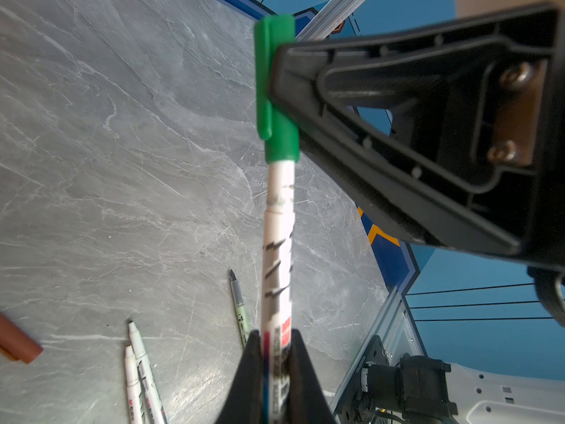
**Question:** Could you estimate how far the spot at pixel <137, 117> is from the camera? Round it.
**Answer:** It's about 28 centimeters away.

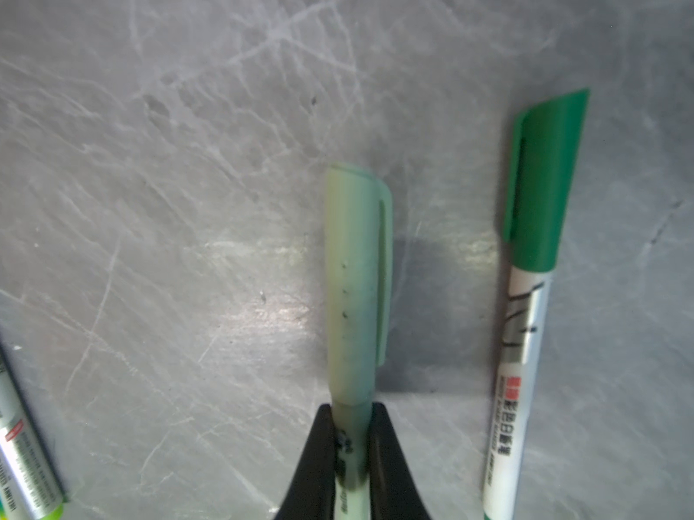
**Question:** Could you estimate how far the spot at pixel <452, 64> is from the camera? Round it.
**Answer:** It's about 7 centimeters away.

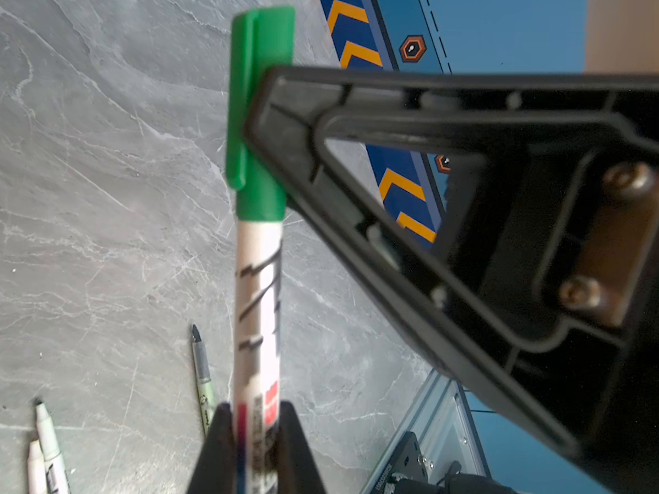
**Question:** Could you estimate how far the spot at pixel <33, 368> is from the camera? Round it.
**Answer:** It's about 20 centimeters away.

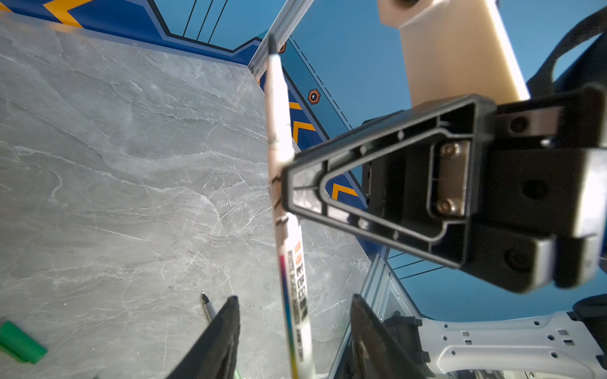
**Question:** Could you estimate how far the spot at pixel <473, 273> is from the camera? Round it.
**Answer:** It's about 9 centimeters away.

